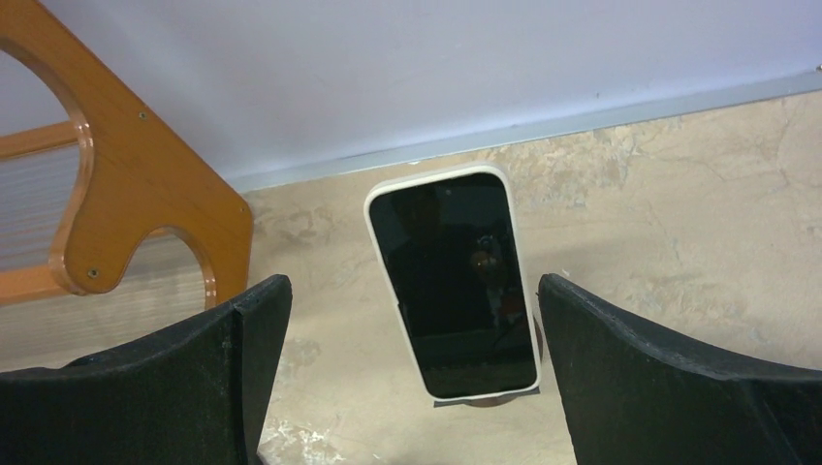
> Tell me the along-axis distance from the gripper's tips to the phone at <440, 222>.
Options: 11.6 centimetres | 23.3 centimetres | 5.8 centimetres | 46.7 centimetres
5.8 centimetres
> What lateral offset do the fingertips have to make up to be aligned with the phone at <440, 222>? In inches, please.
right 0.5 inches
